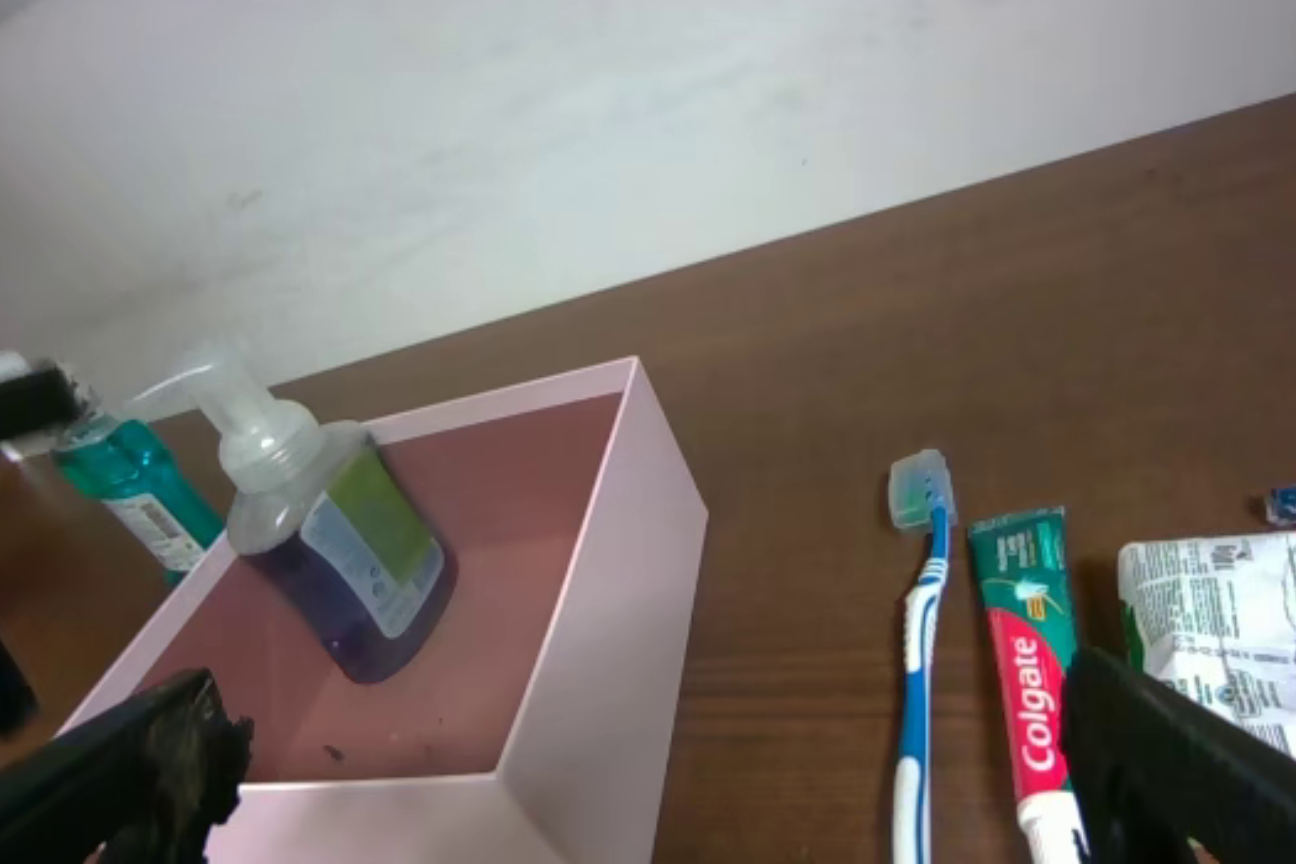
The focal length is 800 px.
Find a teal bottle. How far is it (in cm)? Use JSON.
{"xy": [109, 455], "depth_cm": 41.8}
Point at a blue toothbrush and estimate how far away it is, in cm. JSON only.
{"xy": [922, 504], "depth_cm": 31.9}
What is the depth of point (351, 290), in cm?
72.1
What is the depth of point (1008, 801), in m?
0.228
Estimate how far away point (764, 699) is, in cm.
28.9
